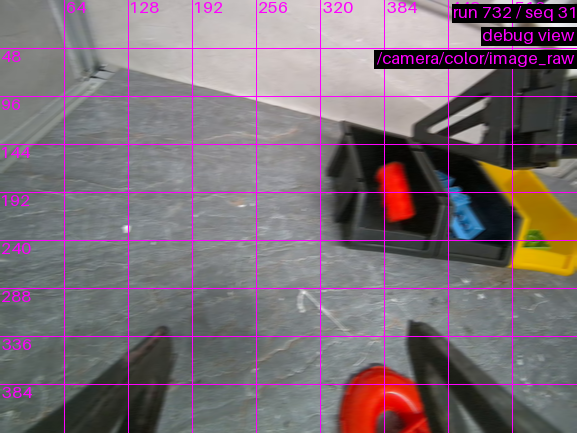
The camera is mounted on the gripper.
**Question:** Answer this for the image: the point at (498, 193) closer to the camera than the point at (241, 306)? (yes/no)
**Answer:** no

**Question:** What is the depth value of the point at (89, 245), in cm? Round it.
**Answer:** approximately 25 centimeters

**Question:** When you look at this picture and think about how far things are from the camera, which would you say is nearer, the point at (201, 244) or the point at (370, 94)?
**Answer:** the point at (201, 244)

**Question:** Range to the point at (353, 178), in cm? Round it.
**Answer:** approximately 30 centimeters

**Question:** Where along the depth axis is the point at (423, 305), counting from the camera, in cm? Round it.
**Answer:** approximately 30 centimeters

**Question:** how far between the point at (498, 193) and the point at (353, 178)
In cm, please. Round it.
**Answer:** approximately 23 centimeters

